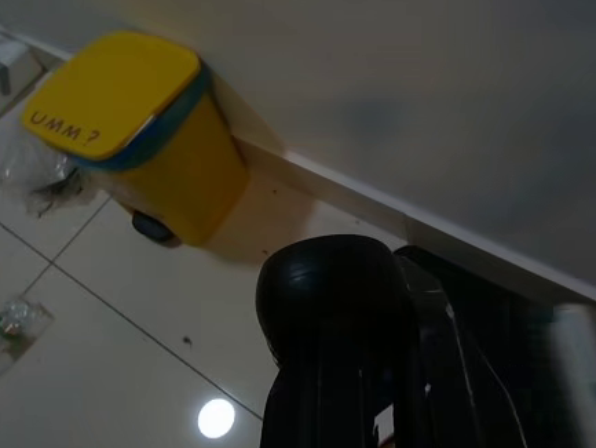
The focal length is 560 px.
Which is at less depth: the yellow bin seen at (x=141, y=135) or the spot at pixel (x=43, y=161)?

It looks like the yellow bin seen at (x=141, y=135) is nearer.

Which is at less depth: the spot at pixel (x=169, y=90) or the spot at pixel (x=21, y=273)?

It looks like the spot at pixel (x=169, y=90) is nearer.

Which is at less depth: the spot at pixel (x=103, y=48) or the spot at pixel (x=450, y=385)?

It looks like the spot at pixel (x=450, y=385) is nearer.

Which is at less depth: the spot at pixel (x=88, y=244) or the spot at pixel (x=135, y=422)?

It looks like the spot at pixel (x=135, y=422) is nearer.

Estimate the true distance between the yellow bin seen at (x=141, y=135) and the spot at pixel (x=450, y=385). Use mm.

They're about 700 mm apart.

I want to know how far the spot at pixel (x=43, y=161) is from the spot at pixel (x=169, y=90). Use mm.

They're about 391 mm apart.

